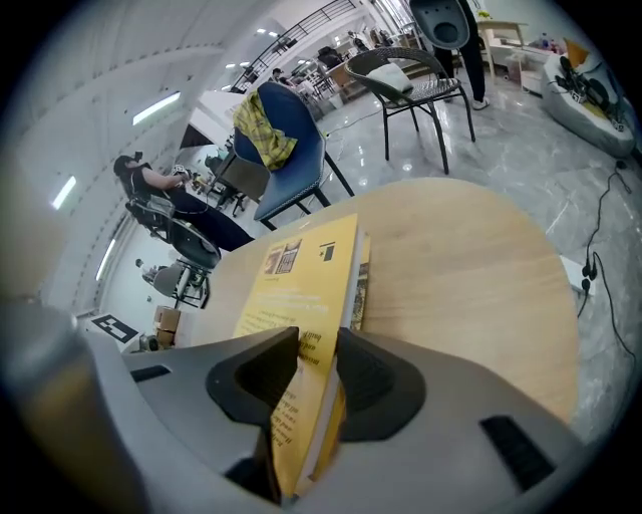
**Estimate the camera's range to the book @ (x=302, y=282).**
Approx. 13.1 cm

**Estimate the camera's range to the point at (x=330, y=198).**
Approx. 107.0 cm

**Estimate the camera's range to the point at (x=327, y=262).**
Approx. 12.6 cm

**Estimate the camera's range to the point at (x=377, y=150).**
Approx. 99.1 cm

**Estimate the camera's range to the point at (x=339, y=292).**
Approx. 11.0 cm

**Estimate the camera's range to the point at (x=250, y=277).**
Approx. 35.1 cm

